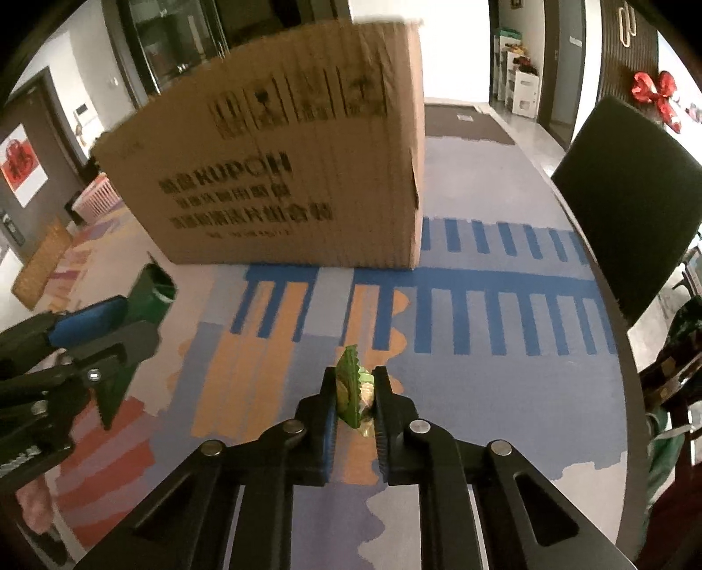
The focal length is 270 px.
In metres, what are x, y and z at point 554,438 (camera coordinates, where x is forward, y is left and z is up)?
(0.105, -0.110, -0.075)

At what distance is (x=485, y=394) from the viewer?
0.128 meters

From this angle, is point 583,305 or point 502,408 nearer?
point 502,408

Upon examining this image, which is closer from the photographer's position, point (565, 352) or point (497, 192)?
point (565, 352)

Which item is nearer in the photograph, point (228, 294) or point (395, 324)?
point (395, 324)

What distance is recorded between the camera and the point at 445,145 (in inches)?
11.24

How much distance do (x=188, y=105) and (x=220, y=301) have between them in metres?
0.143

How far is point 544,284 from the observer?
0.158 m

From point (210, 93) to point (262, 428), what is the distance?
0.176 m

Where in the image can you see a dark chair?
(628, 197)

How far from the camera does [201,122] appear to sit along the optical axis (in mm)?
97

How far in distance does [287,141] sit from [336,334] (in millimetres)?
111

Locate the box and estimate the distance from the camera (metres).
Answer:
(281, 176), 0.125 metres

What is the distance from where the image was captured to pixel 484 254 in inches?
7.10

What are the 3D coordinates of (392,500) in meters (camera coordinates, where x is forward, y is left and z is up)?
(0.106, -0.019, -0.097)

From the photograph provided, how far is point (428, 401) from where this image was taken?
0.132 m

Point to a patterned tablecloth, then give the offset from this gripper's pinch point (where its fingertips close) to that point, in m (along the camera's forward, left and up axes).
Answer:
(483, 307), offset (0.028, -0.080, 0.033)

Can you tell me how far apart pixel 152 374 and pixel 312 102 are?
8.29 inches

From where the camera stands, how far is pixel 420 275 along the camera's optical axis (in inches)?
7.00

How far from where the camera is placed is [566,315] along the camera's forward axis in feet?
0.467

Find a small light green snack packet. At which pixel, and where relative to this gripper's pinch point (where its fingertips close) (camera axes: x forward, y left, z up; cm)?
(351, 390), offset (-3.2, 0.2, 0.3)
